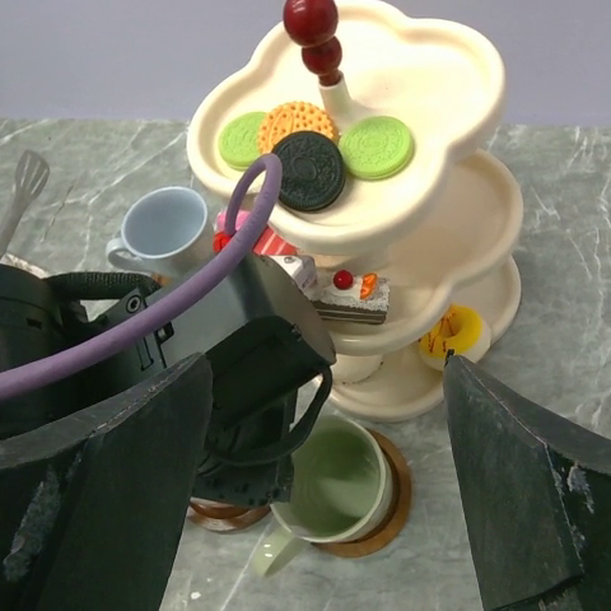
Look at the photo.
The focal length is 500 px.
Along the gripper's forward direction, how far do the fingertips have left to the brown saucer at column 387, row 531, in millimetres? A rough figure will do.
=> approx. 39mm
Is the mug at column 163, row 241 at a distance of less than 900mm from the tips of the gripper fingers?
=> yes
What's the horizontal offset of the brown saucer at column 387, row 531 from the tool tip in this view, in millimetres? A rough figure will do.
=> right: 41mm
